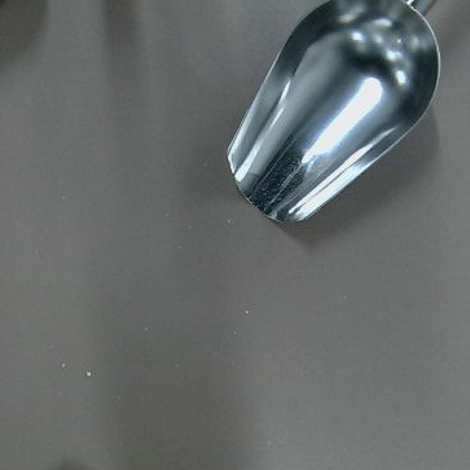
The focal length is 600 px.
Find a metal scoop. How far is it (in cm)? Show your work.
Location: (350, 82)
Edge pixels: (296, 29), (403, 136)
Span in pixels = √((403 − 296)² + (136 − 29)²) = 151 px
Actual span ≈ 9.6 cm
Distance from the camera = focal length × actual span ÷ span in pixels = 600 × 9.6 ÷ 151 = 38.1 cm
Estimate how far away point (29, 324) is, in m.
0.431
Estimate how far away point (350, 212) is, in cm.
40.0
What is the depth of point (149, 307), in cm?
41.7
